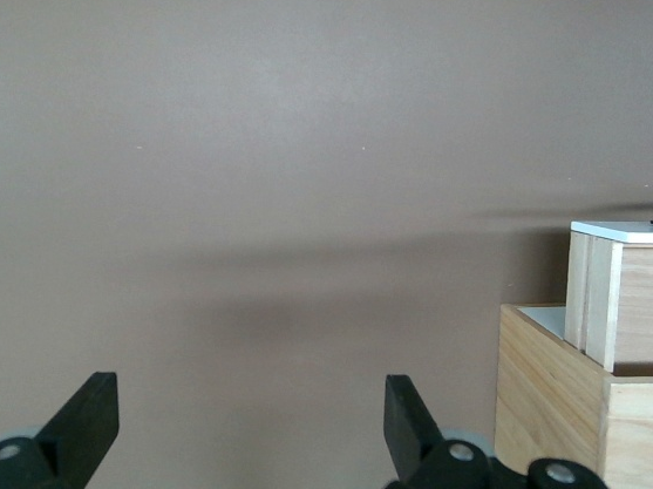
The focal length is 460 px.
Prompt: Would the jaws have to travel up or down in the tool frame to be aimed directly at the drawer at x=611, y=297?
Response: In gripper coordinates, pointing straight at the drawer at x=611, y=297 requires the gripper to move down.

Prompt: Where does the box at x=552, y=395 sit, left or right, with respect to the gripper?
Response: It's right for the box at x=552, y=395.

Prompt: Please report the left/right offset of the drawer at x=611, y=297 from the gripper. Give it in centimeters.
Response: Roughly 31.0 centimeters to the right for the drawer at x=611, y=297.

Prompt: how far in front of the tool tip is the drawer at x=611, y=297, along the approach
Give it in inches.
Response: Roughly 9.6 inches.

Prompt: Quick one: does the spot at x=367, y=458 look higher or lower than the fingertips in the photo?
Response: The spot at x=367, y=458 is lower in the photo.

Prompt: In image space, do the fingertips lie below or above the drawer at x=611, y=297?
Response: In the photo, the fingertips are below the drawer at x=611, y=297.

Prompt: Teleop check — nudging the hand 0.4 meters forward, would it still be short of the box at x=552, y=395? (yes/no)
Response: no

